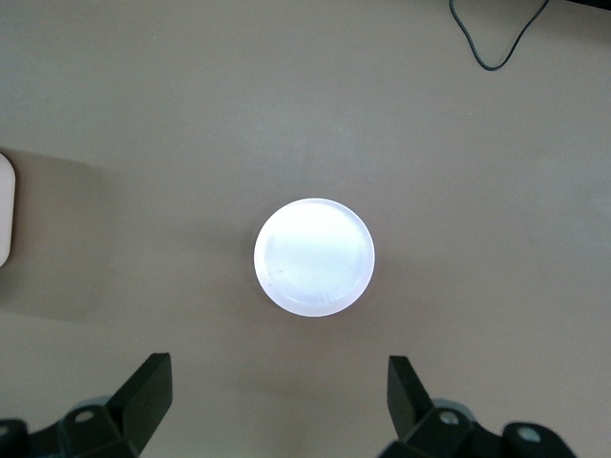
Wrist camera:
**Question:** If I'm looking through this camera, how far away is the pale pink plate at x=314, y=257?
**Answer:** 581 mm

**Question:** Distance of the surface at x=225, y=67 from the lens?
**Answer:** 547 mm

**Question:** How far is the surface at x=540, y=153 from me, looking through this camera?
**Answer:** 565 mm

